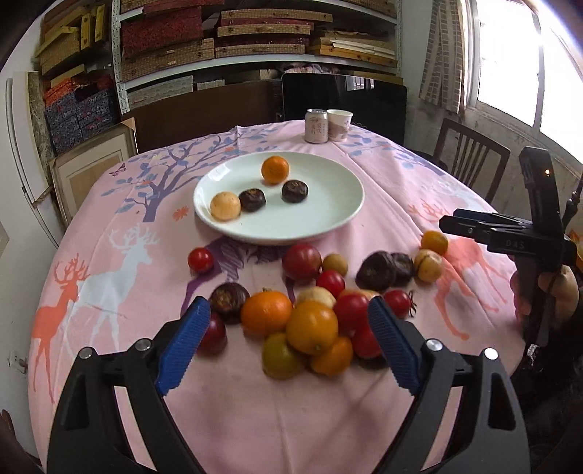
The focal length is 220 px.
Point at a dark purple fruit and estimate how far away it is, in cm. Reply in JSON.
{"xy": [294, 191], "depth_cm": 32.8}
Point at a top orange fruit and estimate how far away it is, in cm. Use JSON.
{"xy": [276, 168], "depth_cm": 36.1}
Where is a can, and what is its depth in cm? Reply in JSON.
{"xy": [316, 117], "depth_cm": 51.9}
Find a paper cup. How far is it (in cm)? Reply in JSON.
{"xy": [339, 119], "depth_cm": 53.1}
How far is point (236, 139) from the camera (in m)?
0.588
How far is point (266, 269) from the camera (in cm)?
25.3
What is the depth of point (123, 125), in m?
0.852
